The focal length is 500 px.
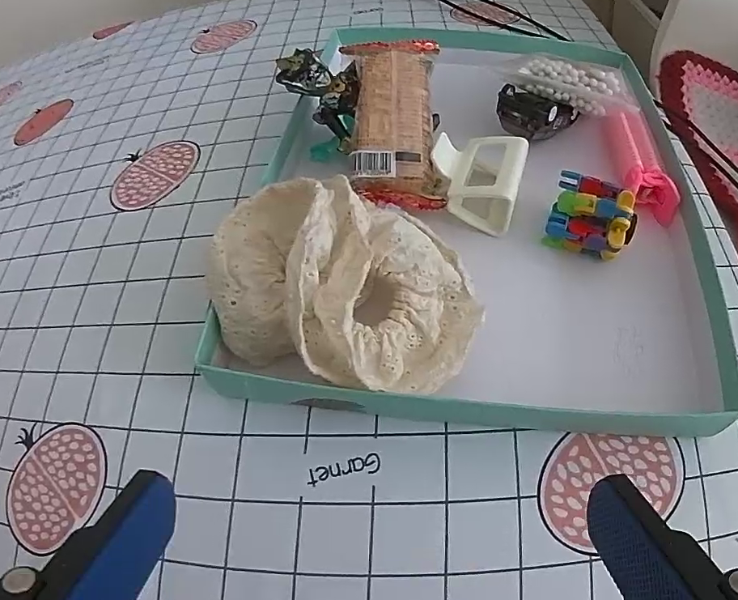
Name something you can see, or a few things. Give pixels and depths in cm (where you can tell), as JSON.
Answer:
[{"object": "black cable", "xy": [450, 2]}, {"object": "biscuit pack", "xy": [395, 118], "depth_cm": 23.9}, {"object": "dark toy car", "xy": [532, 112], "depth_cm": 26.1}, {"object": "shallow teal tray", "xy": [450, 403], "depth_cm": 18.0}, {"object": "green-black toy", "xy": [323, 91], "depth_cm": 27.7}, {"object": "colourful block toy", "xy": [591, 214], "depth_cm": 22.4}]

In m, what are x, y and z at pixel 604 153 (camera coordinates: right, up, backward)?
(0.152, 0.097, -0.287)

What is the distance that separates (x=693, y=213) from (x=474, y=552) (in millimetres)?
202

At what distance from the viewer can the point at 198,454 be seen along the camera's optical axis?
20.2 centimetres

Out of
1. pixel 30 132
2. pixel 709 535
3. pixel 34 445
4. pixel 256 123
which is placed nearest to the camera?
pixel 709 535

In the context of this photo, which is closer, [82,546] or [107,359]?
[82,546]

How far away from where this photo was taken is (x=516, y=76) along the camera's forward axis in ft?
0.879

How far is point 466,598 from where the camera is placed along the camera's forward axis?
0.161 metres

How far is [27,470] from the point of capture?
0.200 meters

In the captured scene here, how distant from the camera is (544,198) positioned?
0.267 metres

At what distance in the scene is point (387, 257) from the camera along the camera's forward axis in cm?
20.5

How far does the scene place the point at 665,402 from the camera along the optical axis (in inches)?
7.65

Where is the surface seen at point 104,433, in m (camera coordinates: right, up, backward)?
(-0.128, -0.063, -0.211)

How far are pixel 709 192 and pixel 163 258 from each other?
352 millimetres

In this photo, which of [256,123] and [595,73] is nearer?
[595,73]

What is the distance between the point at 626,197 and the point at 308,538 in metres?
0.213

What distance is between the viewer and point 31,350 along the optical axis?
243 mm

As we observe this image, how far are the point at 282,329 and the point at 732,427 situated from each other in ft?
0.701
